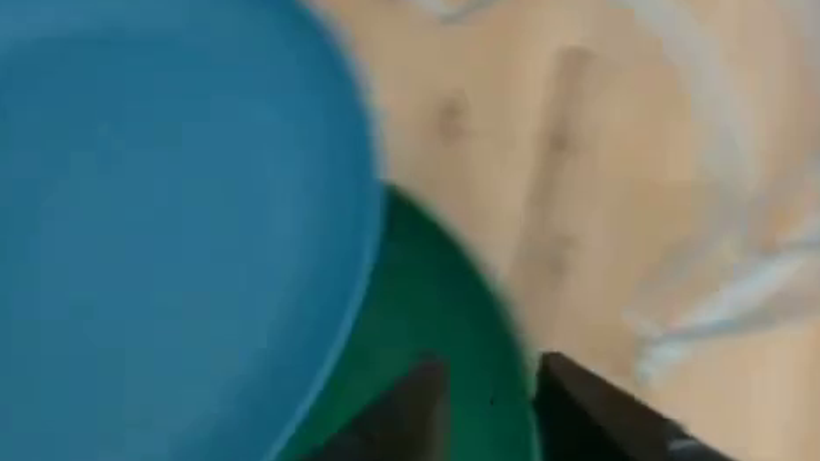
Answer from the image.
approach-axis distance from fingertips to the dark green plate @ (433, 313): 16 cm
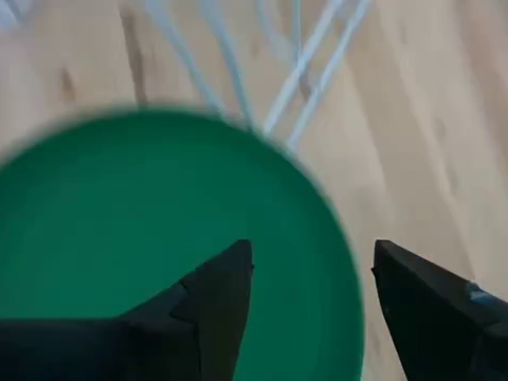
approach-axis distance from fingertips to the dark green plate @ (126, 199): 14 cm
